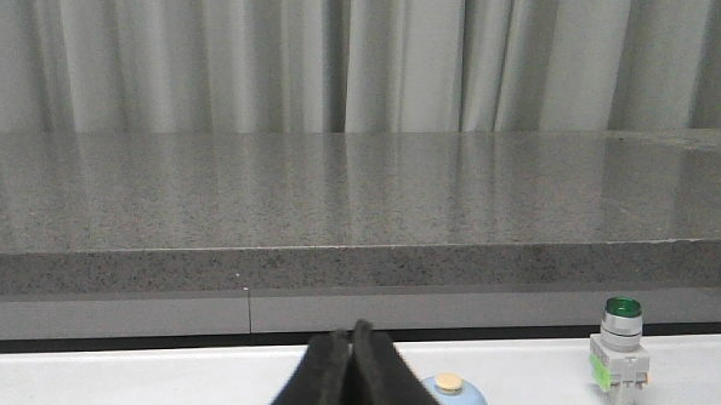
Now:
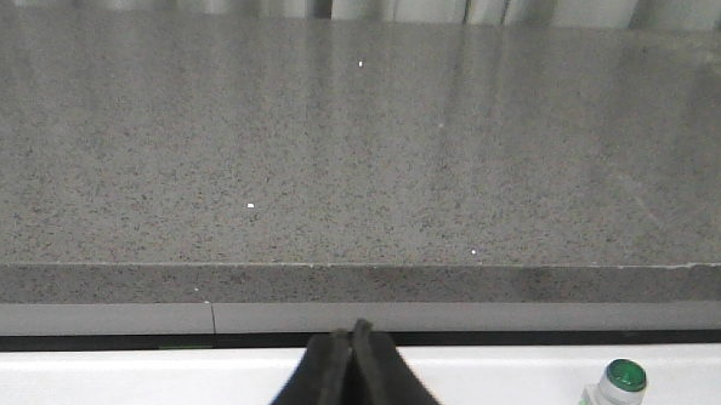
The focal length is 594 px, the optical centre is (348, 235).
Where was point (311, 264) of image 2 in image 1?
[337, 247]
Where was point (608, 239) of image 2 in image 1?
[597, 229]
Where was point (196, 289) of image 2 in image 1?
[237, 274]
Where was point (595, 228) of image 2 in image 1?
[585, 224]
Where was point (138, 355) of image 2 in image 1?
[182, 349]
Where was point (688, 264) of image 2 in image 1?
[670, 240]
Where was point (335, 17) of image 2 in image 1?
[348, 131]
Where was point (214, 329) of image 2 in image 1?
[250, 330]
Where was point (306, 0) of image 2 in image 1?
[323, 118]
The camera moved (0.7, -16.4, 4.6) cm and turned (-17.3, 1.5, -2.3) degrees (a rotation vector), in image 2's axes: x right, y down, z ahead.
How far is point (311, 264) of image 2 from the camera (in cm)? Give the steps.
In image 1: (337, 247)
Lens distortion: small
Corrected for the turn = (337, 247) rotated by (17.3, -1.5, 2.3) degrees = (324, 62)
Parallax in y = 62 - 264 = -202 px
Pixels from centre = 62 - 235 = -173 px
Depth = (focal length * move down - pixels from centre * move ahead) / parallax = (594 * (-16.4) - (-173) * 4.6) / (-202) = (-9741.6 - (-795.8)) / (-202) = -8945.8 / (-202) = 44.3 cm
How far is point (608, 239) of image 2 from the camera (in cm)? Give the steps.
In image 1: (597, 229)
Lens distortion: small
Corrected for the turn = (597, 229) rotated by (17.3, -1.5, 2.3) degrees = (594, 55)
Parallax in y = 55 - 239 = -184 px
Pixels from centre = 55 - 235 = -180 px
Depth = (focal length * move down - pixels from centre * move ahead) / parallax = (594 * (-16.4) - (-180) * 4.6) / (-184) = (-9741.6 - (-828)) / (-184) = -8913.6 / (-184) = 48.4 cm
